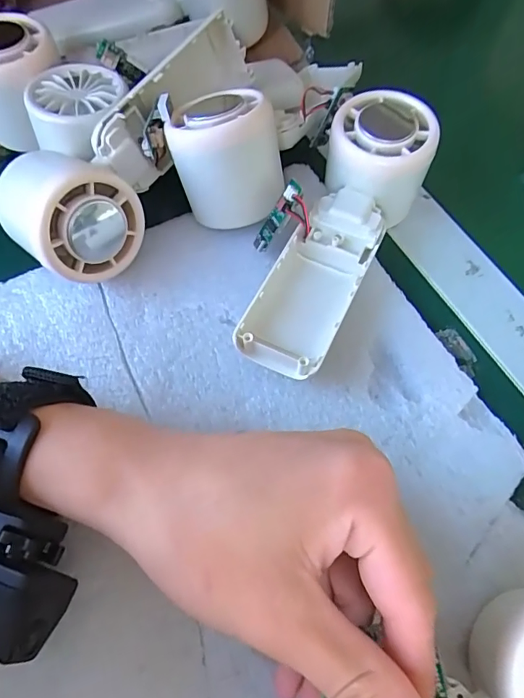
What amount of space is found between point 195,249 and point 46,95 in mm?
110

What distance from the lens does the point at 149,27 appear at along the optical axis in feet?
1.04

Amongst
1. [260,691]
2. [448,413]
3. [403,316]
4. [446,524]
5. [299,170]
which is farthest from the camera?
[299,170]

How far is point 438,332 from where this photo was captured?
0.843ft

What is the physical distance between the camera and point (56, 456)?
0.15 m

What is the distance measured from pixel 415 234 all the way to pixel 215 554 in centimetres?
22.6

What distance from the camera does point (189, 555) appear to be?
0.13m

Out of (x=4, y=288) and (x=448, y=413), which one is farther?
(x=4, y=288)

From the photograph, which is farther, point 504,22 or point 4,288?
point 504,22

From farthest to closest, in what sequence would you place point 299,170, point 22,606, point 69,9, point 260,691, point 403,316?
point 69,9, point 299,170, point 403,316, point 260,691, point 22,606

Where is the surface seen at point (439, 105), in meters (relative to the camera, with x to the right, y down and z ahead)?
(0.309, -0.425, 0.832)

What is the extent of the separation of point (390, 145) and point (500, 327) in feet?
0.37

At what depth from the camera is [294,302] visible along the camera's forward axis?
0.24m

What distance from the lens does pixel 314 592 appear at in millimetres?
132

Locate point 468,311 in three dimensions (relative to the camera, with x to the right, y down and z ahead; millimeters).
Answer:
(114, -21, 265)

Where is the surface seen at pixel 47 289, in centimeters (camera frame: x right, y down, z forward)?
(-11.3, -3.1, 25.2)

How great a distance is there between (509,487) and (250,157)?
19.6 cm

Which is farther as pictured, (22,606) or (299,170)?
(299,170)

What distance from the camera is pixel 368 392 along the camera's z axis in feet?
0.77

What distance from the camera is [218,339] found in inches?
9.56

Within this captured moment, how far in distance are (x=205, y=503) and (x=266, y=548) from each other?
0.83 inches

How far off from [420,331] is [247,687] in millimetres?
175

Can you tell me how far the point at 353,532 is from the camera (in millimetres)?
135
